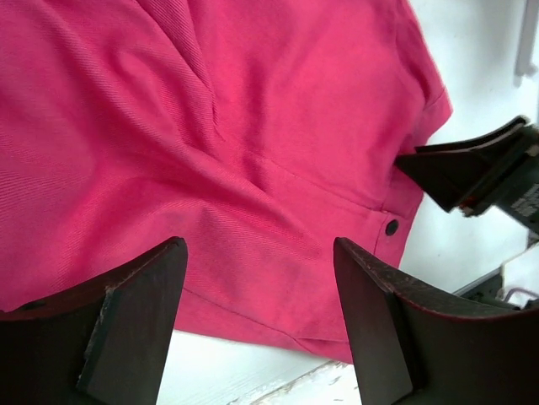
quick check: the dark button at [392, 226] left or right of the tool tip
right
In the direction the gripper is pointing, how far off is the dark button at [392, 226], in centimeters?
15.1 centimeters
